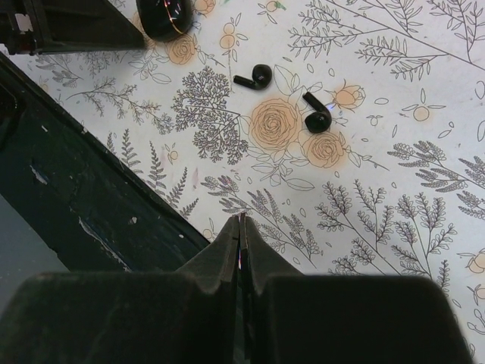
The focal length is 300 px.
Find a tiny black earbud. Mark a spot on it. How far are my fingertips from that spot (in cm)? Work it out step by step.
Where the fingertips would meet: at (239, 223), depth ≈ 14.9 cm
Tiny black earbud: at (317, 121), depth ≈ 20.5 cm
Ahead = object depth − fingertip depth = 20.5 − 14.9 = 5.6 cm
Right of the fingertips ≈ 5.3 cm
Down from the fingertips ≈ -6.3 cm
Total distance = √(ahead² + right² + down²) = √(5.6² + 5.3² + (-6.3)²) = 10.0 cm
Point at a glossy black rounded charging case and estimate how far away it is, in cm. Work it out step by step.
Position in the image: (165, 19)
Edge pixels: (141, 20), (191, 20)
Size in the image = 191 − 141 = 50 px
True size ≈ 4.1 cm
Depth = focal length × true size / size in the image = 300 × 4.1 / 50 = 24.6 cm
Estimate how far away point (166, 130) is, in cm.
25.9
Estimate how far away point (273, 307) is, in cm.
3.3
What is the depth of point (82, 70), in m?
0.29
